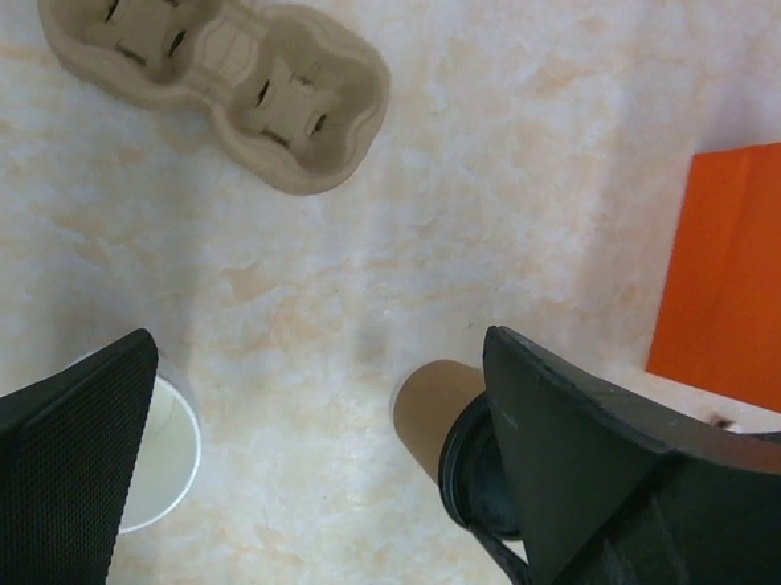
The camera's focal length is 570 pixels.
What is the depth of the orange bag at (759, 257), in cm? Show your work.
True span ≈ 21.1 cm
Edges: (759, 146), (759, 404)
Span in the image = 404 - 146 = 258 px
Depth = focal length * true span / span in the image = 570 * 21.1 / 258 = 46.6 cm
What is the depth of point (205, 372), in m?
0.428
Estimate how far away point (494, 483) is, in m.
0.283
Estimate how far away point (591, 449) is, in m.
0.090
